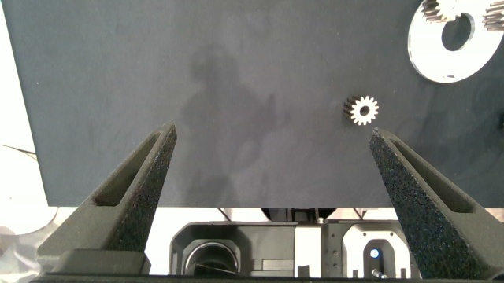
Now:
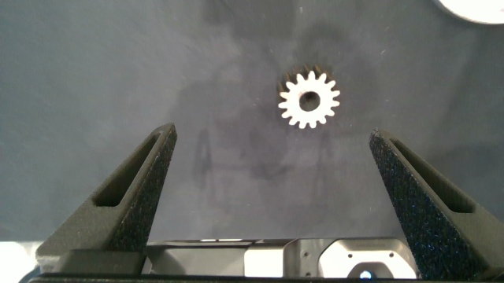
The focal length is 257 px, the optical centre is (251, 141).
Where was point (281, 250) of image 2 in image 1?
[319, 228]
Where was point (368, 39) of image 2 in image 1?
[388, 85]
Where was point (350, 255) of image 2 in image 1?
[364, 234]
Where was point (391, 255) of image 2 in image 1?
[392, 234]
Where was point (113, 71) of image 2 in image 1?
[264, 89]
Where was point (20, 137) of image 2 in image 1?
[194, 124]
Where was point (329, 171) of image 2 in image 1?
[364, 156]
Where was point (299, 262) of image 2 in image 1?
[328, 241]
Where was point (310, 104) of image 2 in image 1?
[363, 112]
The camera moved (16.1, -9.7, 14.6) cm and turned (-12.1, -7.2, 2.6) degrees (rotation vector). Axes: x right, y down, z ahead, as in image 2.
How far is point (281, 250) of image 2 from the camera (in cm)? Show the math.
In image 1: (319, 228)
Lens distortion: small
Corrected for the turn = (319, 228) rotated by (12.1, 7.2, -2.6) degrees = (354, 169)
Disparity in y = 169 − 250 = -81 px
Pixels from centre = 169 − 141 = 28 px
Depth = (focal length × move down − pixels from centre × move ahead) ÷ disparity = (257 × (-9.7) − 28 × 14.6) ÷ (-81) = (-2492.9 − 408.8) ÷ (-81) = -2901.7 ÷ (-81) = 35.8 cm
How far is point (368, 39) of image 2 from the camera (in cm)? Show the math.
In image 1: (388, 85)
Lens distortion: small
Corrected for the turn = (388, 85) rotated by (12.1, 7.2, -2.6) degrees = (442, 8)
Disparity in x = 442 − 368 = 74 px
Pixels from centre = 442 − 251 = 191 px
Depth = (focal length × move right − pixels from centre × move ahead) ÷ disparity = (257 × 16.1 − 191 × 14.6) ÷ 74 = (4137.7 − 2788.6) ÷ 74 = 1349.1 ÷ 74 = 18.2 cm
